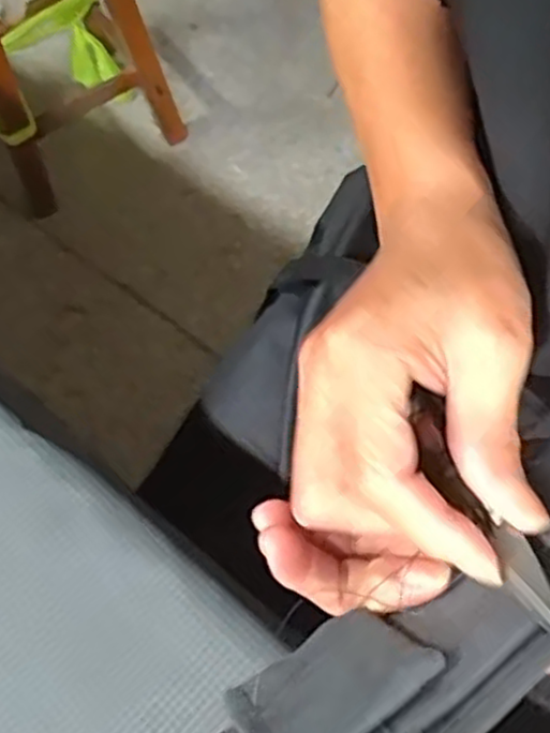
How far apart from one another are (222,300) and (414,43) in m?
1.05

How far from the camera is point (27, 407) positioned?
1.777ft

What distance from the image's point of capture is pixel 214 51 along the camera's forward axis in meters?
1.47

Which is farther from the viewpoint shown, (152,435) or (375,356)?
(152,435)

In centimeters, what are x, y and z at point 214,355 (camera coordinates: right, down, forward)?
(-10.1, -2.1, 133.8)

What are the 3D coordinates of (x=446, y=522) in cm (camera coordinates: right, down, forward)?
(4.5, 4.1, 21.7)

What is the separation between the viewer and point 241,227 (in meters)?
1.33

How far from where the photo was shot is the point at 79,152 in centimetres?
132.4

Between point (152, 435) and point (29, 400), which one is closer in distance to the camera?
point (29, 400)

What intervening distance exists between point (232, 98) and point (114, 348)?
52.4 centimetres

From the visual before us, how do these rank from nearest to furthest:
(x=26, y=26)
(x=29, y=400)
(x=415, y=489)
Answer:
(x=415, y=489)
(x=29, y=400)
(x=26, y=26)

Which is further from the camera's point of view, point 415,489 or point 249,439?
point 249,439

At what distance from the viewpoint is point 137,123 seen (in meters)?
1.36

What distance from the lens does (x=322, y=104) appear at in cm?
142.0

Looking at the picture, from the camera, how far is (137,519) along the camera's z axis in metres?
0.35

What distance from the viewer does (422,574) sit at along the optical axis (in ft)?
0.79

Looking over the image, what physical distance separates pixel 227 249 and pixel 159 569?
102.5cm

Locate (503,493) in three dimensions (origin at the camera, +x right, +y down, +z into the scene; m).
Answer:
(0.063, 0.035, 0.225)

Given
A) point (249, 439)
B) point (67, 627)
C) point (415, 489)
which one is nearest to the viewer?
point (415, 489)

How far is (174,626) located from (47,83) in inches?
47.80

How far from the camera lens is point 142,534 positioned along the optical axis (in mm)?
351

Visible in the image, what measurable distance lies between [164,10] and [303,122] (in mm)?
349

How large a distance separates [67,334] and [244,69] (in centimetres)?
62.2
